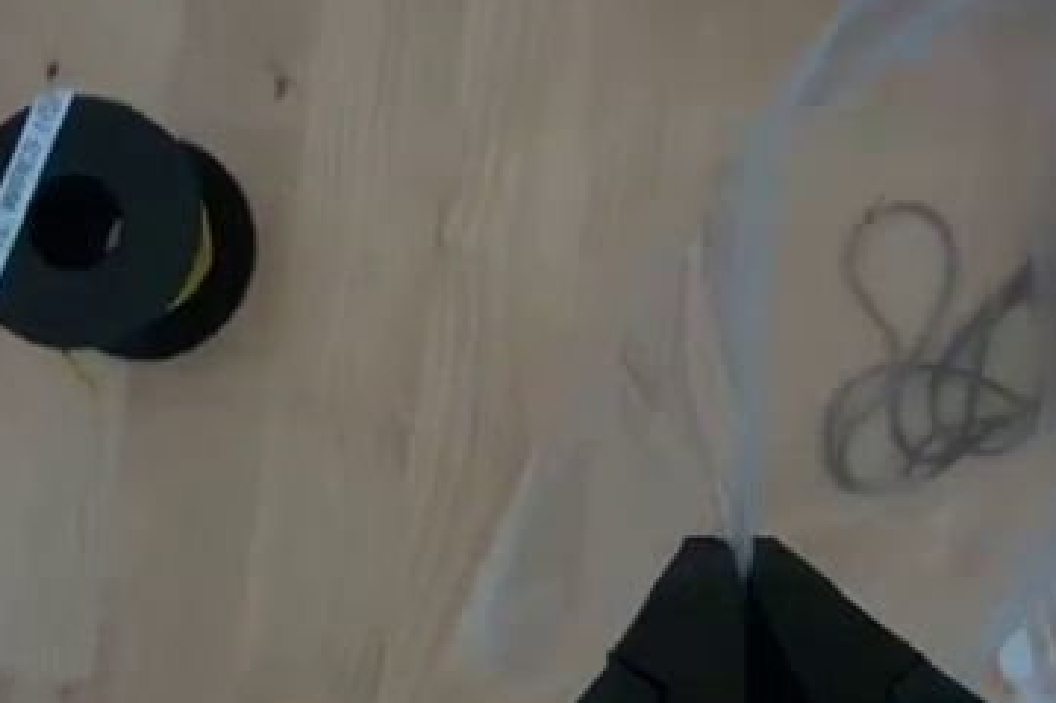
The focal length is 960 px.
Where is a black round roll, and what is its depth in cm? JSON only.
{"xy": [110, 251], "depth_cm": 24.9}
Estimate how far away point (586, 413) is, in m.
0.274
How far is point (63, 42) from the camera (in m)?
0.284
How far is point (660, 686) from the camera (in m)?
0.069
